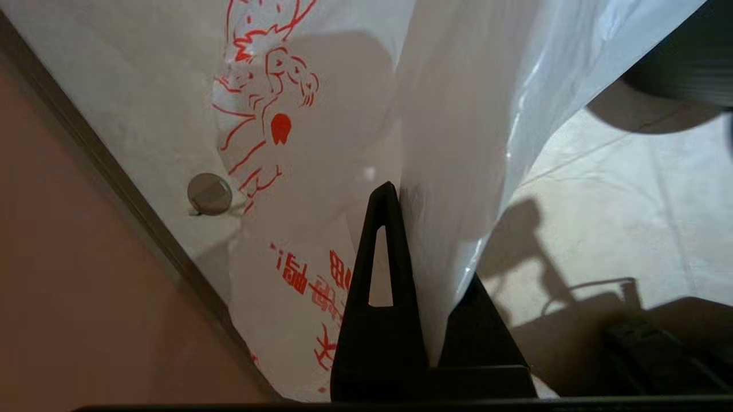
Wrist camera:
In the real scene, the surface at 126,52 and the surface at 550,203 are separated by 57.5 cm, point to point.
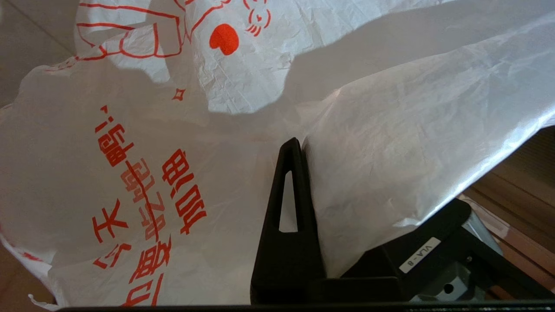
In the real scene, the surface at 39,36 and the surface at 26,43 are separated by 2.5 cm, point to point.
